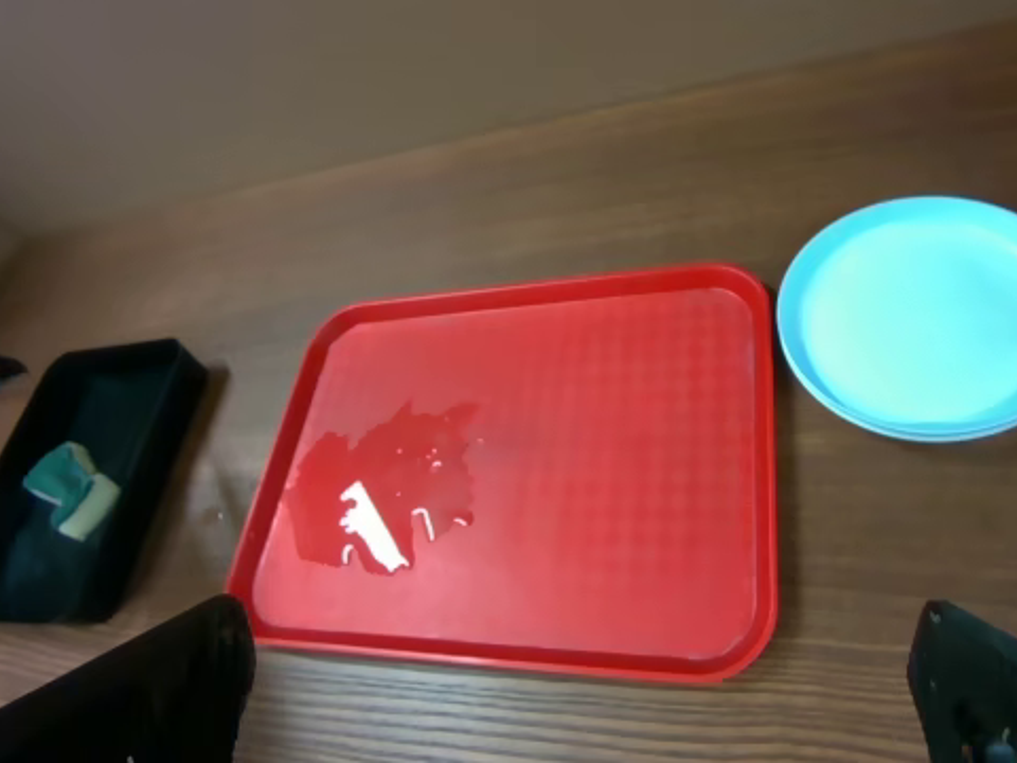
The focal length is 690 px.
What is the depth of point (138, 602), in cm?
55.9
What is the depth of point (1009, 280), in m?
0.454
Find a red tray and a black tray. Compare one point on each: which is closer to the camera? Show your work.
Red tray: at (513, 516), depth: about 49.0 cm
Black tray: at (117, 393), depth: about 70.0 cm
Depths: 49.0 < 70.0
Closer to the camera: red tray
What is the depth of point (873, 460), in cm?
43.2
